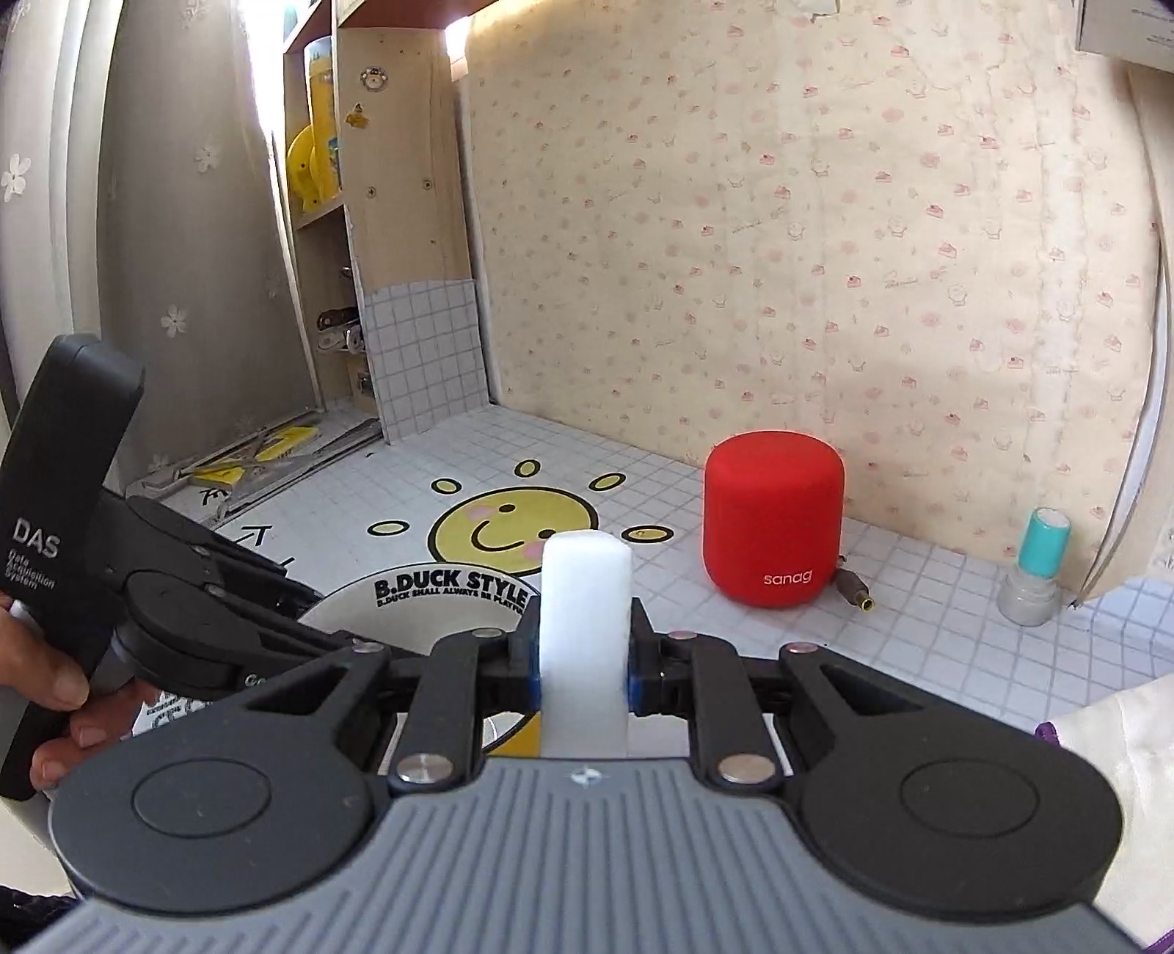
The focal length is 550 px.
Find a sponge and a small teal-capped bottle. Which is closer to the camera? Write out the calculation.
Sponge: at (585, 630), depth: about 9.8 cm
Small teal-capped bottle: at (1035, 565), depth: about 22.3 cm
Comparison: 9.8 < 22.3
Closer: sponge
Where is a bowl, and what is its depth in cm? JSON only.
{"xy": [439, 609], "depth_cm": 23.9}
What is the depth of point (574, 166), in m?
0.404
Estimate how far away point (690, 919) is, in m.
0.035
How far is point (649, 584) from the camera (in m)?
0.319
